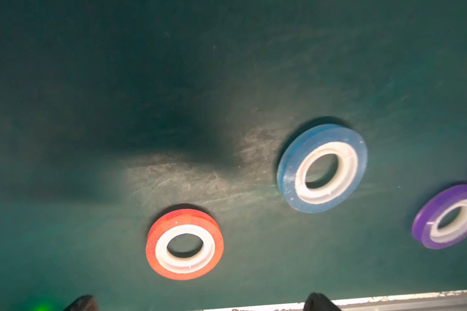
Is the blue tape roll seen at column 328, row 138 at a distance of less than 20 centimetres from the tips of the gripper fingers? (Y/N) Y.
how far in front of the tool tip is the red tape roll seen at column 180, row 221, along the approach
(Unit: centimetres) Looks like 4.7 centimetres.
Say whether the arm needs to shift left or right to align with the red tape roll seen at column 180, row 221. It's left for the red tape roll seen at column 180, row 221.
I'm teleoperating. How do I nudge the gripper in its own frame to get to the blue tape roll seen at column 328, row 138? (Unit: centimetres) Measured from the fingertips in the gripper frame, the blue tape roll seen at column 328, row 138 lies 7.1 centimetres right, 4.7 centimetres up and 5.6 centimetres forward.
